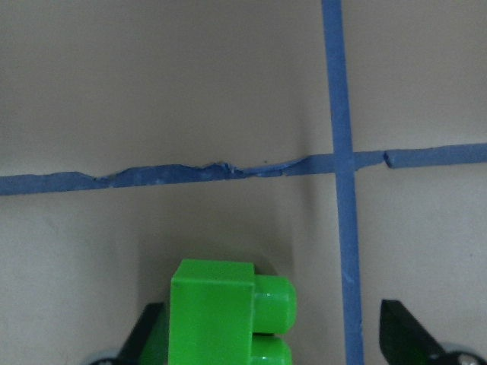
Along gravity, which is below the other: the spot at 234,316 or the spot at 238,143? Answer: the spot at 238,143
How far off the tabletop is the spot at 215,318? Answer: 3.3cm
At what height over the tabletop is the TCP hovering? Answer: 2.9cm
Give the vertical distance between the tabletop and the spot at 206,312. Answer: 3.3cm
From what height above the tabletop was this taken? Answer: 18.4cm
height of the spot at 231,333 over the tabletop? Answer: 3.3cm
